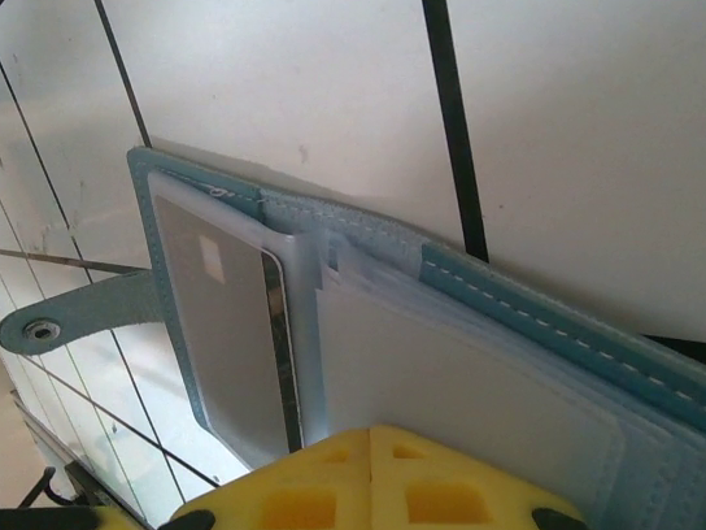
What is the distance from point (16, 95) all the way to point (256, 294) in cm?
16.0

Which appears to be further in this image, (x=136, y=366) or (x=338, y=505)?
(x=136, y=366)

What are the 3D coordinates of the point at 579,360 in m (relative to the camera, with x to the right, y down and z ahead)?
(0.030, 0.012, 0.066)

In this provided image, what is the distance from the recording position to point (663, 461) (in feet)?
0.200

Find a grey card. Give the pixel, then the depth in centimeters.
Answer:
(223, 339), 13.7 centimeters

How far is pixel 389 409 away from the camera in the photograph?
0.304 feet

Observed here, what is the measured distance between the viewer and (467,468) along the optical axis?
7.3 cm

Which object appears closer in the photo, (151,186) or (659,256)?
(659,256)

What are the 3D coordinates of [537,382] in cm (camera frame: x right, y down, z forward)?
(2.5, 1.6, 6.9)

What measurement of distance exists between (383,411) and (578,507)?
1.40 inches

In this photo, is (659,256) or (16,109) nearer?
(659,256)

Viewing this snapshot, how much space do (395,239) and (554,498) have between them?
0.145 ft

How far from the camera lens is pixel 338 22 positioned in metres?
0.084

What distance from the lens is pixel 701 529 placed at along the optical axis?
61 millimetres

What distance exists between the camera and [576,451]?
0.068 metres

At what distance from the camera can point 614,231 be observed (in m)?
0.066

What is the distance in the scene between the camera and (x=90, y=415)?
348mm
